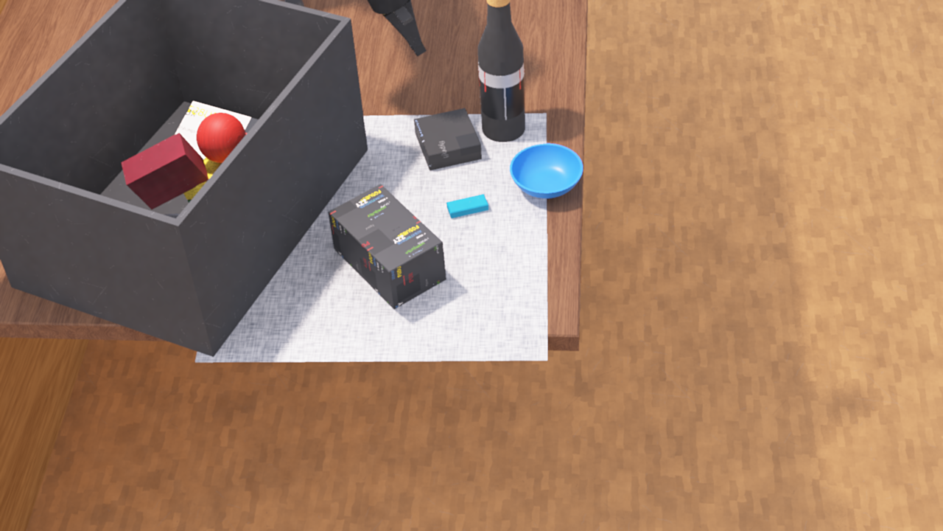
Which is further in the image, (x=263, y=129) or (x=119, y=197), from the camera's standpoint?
(x=119, y=197)

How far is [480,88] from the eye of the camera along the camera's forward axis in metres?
1.941

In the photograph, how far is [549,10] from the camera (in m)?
2.185

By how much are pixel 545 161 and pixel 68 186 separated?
24.85 inches

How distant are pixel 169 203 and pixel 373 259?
34.0cm

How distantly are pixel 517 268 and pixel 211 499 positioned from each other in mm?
858

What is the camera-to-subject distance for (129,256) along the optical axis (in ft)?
5.463

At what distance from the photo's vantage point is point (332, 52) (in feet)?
5.925

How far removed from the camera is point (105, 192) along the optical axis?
6.381 feet

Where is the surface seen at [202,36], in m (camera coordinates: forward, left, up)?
(1.957, 0.361, 0.308)

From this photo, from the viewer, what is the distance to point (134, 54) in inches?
75.82

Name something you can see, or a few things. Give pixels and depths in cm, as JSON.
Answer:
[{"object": "block", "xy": [467, 206], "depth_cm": 188.2}, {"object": "bowl", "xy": [546, 170], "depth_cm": 193.3}]

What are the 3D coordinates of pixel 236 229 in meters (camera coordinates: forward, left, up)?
(1.705, 0.275, 0.042)

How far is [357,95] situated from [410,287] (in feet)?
0.963

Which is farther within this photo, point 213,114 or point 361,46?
point 361,46

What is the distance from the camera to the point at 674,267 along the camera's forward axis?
272.6cm

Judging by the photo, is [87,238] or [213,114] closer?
[87,238]

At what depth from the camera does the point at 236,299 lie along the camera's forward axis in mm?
1753
